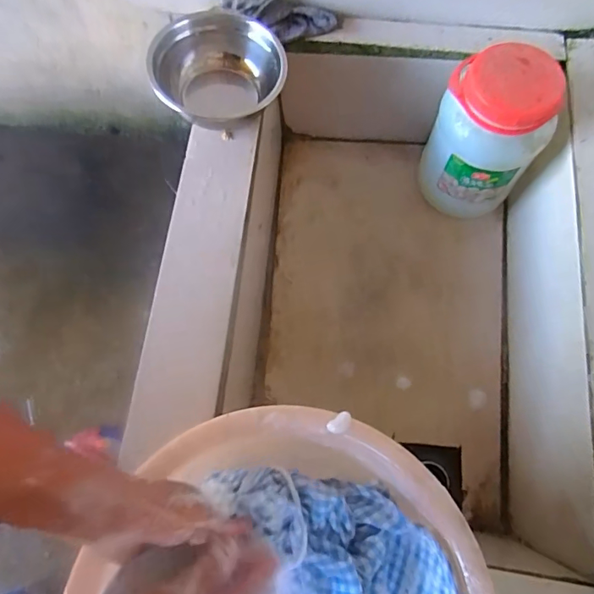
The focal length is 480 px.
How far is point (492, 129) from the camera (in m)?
0.737
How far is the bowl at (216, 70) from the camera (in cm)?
69.9
